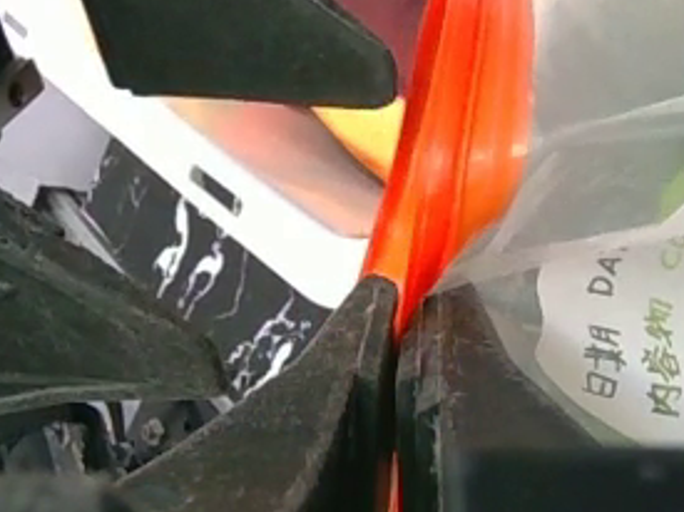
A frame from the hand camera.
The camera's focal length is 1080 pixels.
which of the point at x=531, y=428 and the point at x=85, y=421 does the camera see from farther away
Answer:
The point at x=85, y=421
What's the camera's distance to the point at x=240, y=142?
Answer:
About 41.5cm
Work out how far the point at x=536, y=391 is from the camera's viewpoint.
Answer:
About 10.1cm
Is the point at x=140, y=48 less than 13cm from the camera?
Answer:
No
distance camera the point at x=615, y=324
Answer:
About 15.9cm
